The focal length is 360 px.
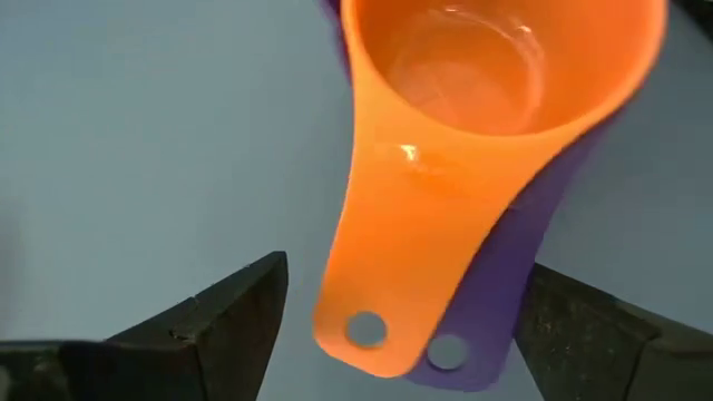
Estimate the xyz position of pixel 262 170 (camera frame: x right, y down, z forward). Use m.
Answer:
(-0.040, -0.014, 0.149)

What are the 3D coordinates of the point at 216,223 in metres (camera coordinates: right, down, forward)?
(-0.058, 0.008, 0.146)

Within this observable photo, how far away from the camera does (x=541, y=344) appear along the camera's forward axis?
0.08 metres

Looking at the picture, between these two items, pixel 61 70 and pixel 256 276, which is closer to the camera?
pixel 256 276

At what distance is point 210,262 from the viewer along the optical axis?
143mm

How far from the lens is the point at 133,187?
0.495 feet

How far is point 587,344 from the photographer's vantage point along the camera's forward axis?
6.9 cm

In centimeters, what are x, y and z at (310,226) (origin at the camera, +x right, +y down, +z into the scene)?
(-2.0, 0.9, 14.3)

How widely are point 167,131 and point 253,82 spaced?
4.2 cm

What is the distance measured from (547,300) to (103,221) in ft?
0.54

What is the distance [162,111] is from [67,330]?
0.10 meters

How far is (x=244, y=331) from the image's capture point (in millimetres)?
76

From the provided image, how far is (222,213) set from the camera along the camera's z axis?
14.7 centimetres

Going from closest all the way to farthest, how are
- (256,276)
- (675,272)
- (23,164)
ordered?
(256,276)
(675,272)
(23,164)

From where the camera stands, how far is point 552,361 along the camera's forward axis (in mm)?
80

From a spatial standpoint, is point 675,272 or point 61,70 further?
point 61,70

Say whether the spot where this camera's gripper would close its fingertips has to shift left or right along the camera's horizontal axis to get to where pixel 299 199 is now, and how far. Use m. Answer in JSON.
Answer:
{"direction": "left", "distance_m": 0.034}

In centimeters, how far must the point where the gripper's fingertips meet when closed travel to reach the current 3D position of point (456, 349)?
4.6

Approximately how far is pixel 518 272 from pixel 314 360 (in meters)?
0.08

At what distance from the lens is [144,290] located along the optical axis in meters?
0.14

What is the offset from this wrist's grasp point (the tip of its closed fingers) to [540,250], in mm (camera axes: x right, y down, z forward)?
(59, -2, 27)

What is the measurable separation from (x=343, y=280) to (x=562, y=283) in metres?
0.05

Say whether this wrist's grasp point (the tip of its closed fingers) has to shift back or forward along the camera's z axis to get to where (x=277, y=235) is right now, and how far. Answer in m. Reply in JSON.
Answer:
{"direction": "forward", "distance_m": 0.034}

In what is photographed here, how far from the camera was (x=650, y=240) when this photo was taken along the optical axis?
0.14 metres

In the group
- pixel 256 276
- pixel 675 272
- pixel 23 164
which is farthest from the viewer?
pixel 23 164

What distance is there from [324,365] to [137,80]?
0.481 ft

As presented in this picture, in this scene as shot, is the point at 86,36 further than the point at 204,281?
Yes
